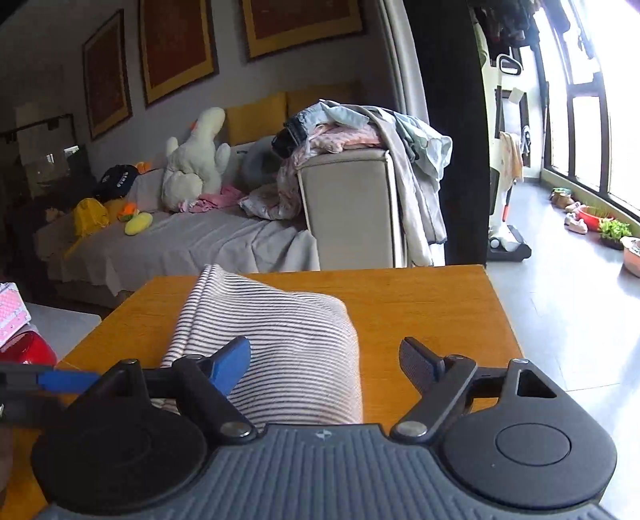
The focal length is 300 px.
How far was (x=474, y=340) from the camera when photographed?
261 mm

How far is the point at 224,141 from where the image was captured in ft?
4.899

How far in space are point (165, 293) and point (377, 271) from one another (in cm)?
35.0

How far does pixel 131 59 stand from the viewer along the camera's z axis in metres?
1.501

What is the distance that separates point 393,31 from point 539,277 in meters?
1.307

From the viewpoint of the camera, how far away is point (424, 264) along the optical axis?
957 mm

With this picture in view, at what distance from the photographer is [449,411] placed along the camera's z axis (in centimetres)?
6.1

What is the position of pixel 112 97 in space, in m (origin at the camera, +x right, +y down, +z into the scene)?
(-1.748, -1.444, 1.694)

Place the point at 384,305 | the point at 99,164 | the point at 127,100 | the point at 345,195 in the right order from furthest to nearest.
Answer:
1. the point at 99,164
2. the point at 127,100
3. the point at 345,195
4. the point at 384,305

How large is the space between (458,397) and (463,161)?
121.0 centimetres

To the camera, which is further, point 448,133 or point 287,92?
point 287,92

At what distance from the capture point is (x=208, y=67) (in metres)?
1.437

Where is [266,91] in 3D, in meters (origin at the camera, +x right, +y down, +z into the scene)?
(-0.318, -1.015, 1.438)

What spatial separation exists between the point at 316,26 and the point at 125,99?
1.610 m

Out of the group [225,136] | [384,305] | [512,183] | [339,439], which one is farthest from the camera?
[225,136]

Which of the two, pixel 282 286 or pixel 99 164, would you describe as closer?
pixel 282 286

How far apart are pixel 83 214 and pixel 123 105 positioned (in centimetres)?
97.5

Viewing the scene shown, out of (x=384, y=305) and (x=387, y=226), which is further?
(x=387, y=226)

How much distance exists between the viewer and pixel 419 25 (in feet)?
2.655

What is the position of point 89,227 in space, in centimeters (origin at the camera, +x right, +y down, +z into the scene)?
(-153.3, -29.5, 150.9)

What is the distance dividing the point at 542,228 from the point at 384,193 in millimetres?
1750

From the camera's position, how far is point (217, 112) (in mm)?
1409

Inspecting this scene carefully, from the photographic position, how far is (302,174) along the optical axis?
2.482ft
